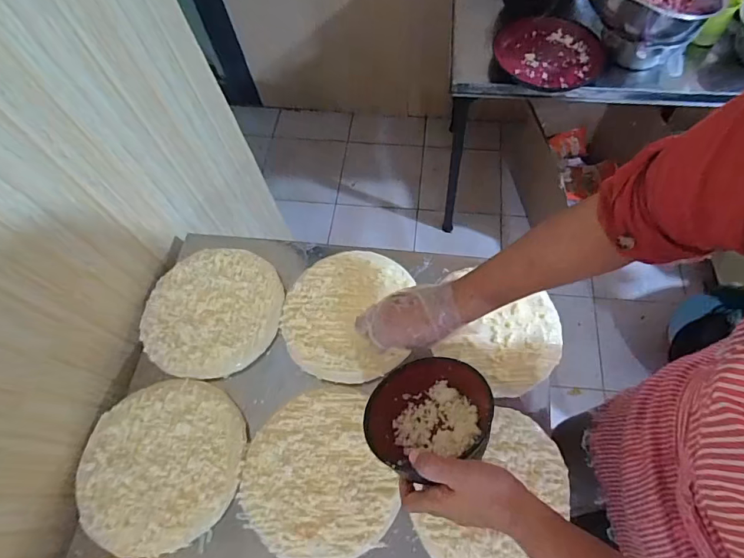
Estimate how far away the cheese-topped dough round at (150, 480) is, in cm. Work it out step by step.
Edges: (158, 382), (158, 557)
Physical size ≈ 22.7 cm
Size in pixels = 557 − 382 = 175 px
Focal length ≈ 450 px
Depth = focal length × physical size ÷ size in pixels = 450 × 22.7 ÷ 175 = 58.4 cm
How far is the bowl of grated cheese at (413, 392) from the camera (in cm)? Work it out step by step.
Edges: (363, 417), (493, 417)
Physical size ≈ 15.5 cm
Size in pixels = 493 − 363 = 130 px
Depth = focal length × physical size ÷ size in pixels = 450 × 15.5 ÷ 130 = 53.7 cm
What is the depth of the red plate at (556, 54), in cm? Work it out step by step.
Edges: (493, 54), (605, 54)
Physical size ≈ 23.7 cm
Size in pixels = 605 − 493 = 112 px
Depth = focal length × physical size ÷ size in pixels = 450 × 23.7 ÷ 112 = 95.2 cm
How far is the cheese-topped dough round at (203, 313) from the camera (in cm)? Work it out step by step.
Edges: (142, 313), (281, 313)
Physical size ≈ 20.8 cm
Size in pixels = 281 − 142 = 139 px
Depth = focal length × physical size ÷ size in pixels = 450 × 20.8 ÷ 139 = 67.3 cm
